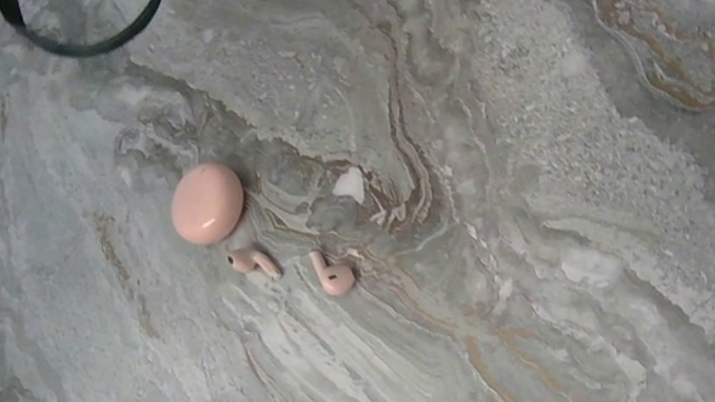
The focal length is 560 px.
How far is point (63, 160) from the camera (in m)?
0.44
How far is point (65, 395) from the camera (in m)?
0.38
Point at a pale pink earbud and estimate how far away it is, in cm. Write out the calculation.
Location: (246, 261)
Opposite edges: (227, 258), (275, 265)
Size in pixels = √((275 - 227)² + (265 - 258)²) = 49 px
Physical size ≈ 2.6 cm
Distance from the camera = focal length · physical size / size in pixels = 560 · 2.6 / 49 = 29.7 cm
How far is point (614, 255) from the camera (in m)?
0.23
